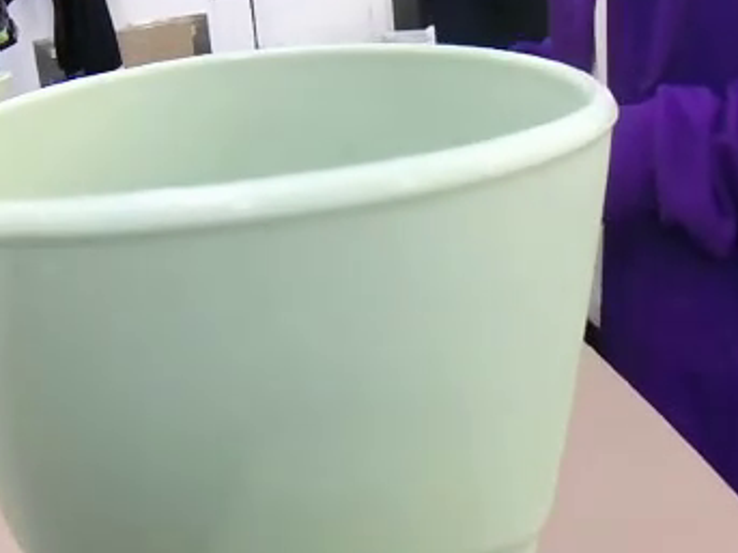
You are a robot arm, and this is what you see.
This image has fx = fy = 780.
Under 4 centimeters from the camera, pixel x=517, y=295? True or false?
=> False.
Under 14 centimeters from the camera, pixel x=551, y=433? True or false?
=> True.
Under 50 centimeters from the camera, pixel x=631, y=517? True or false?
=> True.
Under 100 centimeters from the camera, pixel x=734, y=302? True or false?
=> True.
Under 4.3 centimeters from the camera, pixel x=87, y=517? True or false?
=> False.
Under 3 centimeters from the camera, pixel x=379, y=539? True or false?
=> False.
